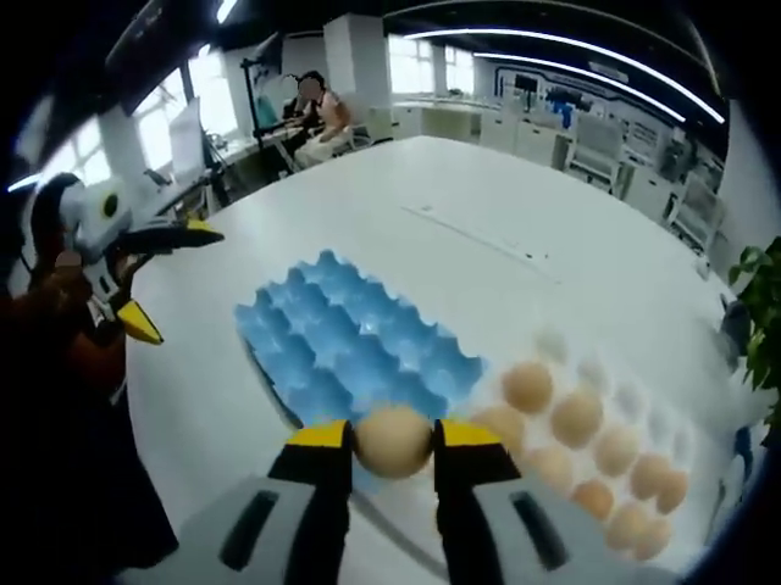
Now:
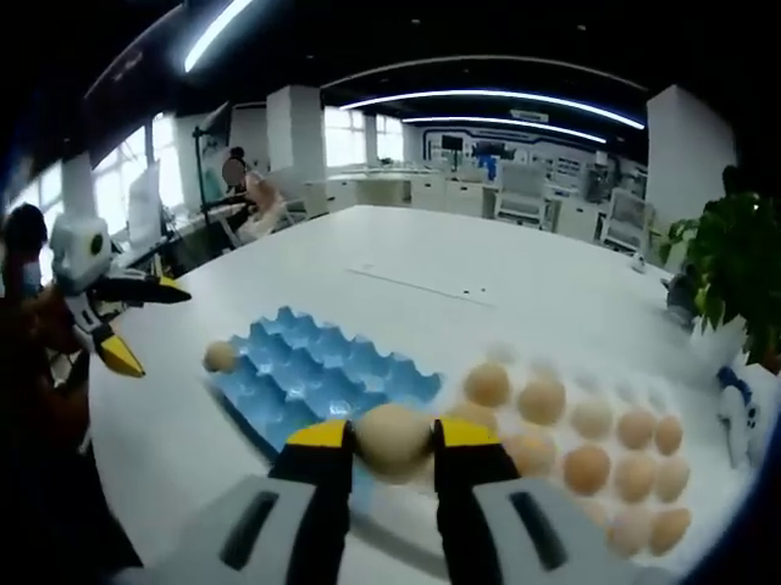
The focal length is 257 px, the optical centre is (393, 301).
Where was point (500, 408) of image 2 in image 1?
[534, 417]
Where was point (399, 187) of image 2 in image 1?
[468, 119]
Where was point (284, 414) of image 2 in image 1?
[311, 381]
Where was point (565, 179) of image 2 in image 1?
[640, 146]
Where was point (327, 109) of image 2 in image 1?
[391, 36]
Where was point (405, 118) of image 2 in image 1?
[476, 52]
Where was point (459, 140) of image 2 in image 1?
[533, 82]
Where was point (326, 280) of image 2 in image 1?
[378, 220]
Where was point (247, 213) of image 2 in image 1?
[305, 136]
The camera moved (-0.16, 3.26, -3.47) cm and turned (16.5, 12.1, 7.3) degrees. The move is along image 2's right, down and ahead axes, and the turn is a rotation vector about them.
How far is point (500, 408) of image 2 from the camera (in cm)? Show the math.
Match in image 1: (534, 417)
Lens distortion: too large to triangulate
Estimated depth ≈ 18.6 cm
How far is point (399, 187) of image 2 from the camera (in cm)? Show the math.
Match in image 1: (468, 119)
Lens distortion: too large to triangulate
Estimated depth ≈ 345.3 cm
